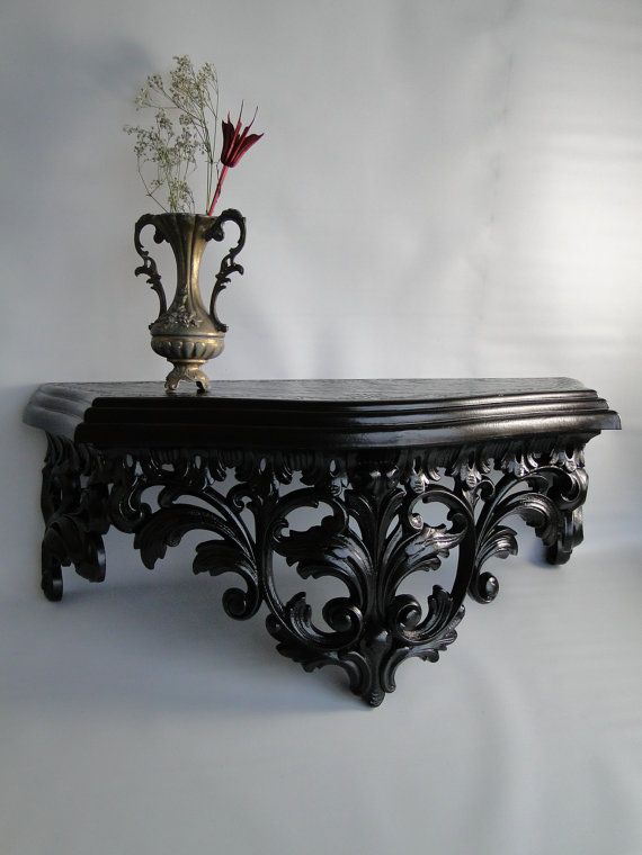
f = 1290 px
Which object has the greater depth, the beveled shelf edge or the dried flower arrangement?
The dried flower arrangement.
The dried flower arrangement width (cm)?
15 centimeters.
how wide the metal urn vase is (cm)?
11 centimeters.
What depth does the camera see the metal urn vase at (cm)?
129 centimeters.
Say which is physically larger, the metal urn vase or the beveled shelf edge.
The beveled shelf edge.
